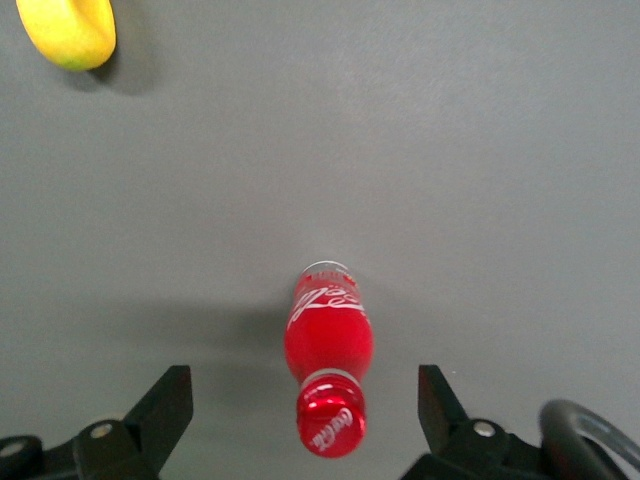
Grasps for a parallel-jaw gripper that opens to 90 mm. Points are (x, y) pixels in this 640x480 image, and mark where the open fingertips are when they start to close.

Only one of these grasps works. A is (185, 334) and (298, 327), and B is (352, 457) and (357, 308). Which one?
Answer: B

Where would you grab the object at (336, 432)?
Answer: [[273, 390], [383, 381]]

